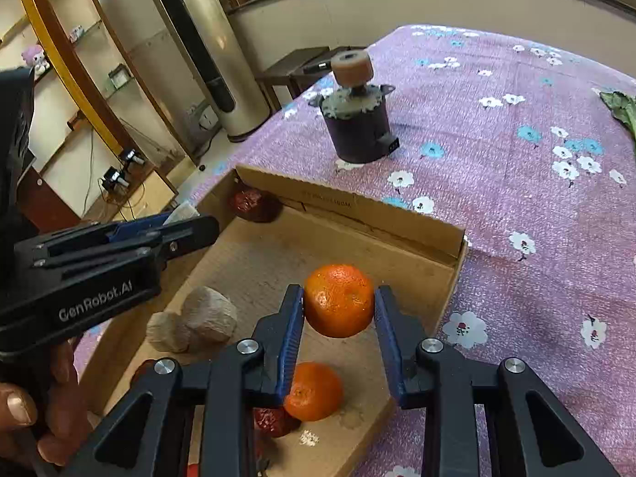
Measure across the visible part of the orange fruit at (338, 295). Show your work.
Actual size ≈ 3.2 cm
Edge pixels: (338, 264), (338, 337)
Size in the image = 337 - 264 = 73 px
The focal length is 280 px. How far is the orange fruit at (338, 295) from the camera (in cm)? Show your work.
Distance = focal length × actual size / size in the image = 280 × 3.2 / 73 = 12.3 cm
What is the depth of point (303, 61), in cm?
124.8
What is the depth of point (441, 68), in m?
0.328
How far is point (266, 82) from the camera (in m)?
1.305
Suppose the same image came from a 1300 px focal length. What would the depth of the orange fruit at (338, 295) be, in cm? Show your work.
Distance = focal length × actual size / size in the image = 1300 × 3.2 / 73 = 57.0 cm
